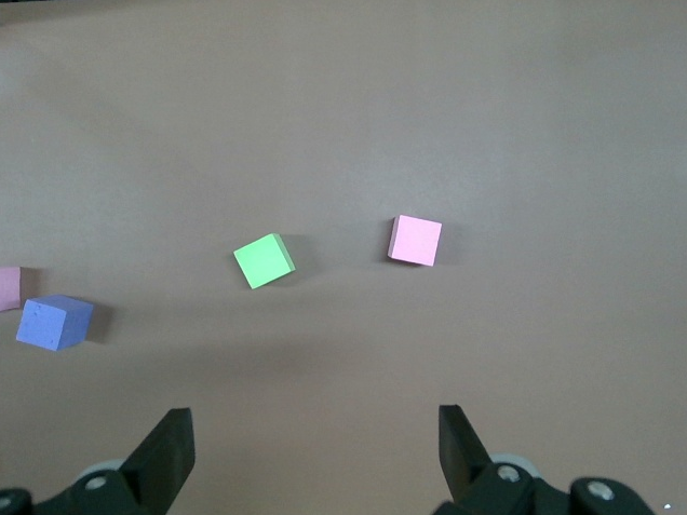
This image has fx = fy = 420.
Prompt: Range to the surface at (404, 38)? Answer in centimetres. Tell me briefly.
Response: Measured from the camera, the surface at (404, 38) is 60.6 centimetres away.

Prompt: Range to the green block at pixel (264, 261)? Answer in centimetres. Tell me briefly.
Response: Measured from the camera, the green block at pixel (264, 261) is 57.8 centimetres away.

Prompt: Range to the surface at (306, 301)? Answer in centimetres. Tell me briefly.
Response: Measured from the camera, the surface at (306, 301) is 63.6 centimetres away.

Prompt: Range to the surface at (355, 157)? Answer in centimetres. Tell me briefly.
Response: Measured from the camera, the surface at (355, 157) is 62.0 centimetres away.

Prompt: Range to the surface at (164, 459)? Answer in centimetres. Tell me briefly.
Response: Measured from the camera, the surface at (164, 459) is 12.4 centimetres away.

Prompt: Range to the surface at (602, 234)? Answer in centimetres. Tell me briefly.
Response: Measured from the camera, the surface at (602, 234) is 61.9 centimetres away.

